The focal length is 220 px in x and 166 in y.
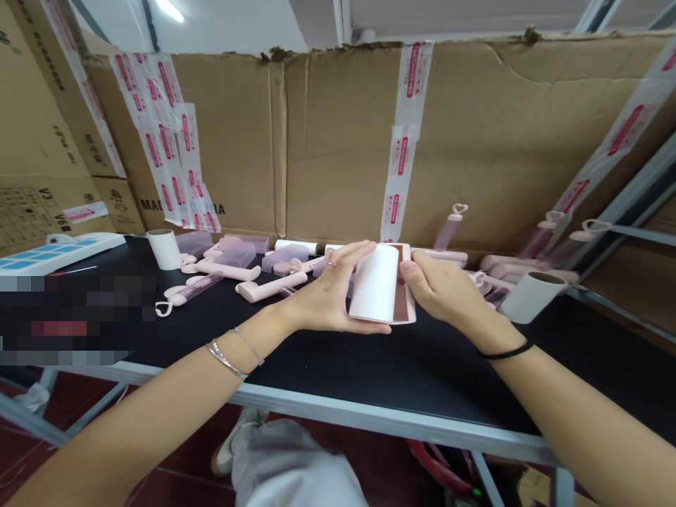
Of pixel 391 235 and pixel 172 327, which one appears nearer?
pixel 172 327

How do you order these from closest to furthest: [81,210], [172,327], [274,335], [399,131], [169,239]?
[274,335]
[172,327]
[169,239]
[399,131]
[81,210]

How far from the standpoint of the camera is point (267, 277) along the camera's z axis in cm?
41.8

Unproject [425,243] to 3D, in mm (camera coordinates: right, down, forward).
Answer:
(196, -28, 539)

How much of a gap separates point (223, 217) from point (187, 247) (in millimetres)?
133

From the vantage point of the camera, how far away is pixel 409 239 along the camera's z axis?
53.6 centimetres

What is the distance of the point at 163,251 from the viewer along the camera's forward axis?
1.251 ft

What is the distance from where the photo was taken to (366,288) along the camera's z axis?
23.7 centimetres

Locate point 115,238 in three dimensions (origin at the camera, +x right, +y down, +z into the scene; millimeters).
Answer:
(-534, -49, 470)

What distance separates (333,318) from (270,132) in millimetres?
455

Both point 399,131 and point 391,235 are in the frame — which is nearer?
point 399,131

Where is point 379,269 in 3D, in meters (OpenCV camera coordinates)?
(0.043, 0.022, 0.242)

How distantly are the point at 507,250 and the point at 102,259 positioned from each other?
0.894 metres

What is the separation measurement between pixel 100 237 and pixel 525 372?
779 millimetres

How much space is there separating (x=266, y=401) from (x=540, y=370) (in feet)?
0.804

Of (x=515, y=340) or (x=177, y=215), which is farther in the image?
(x=177, y=215)

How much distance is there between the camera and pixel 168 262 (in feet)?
1.284

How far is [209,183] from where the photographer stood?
0.471 m

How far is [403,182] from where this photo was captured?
1.543 ft

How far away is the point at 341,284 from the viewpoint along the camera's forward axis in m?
0.231

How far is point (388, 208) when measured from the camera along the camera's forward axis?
19.65 inches

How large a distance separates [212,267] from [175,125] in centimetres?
38.3

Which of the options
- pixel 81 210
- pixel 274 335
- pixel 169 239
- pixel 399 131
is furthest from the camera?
pixel 81 210
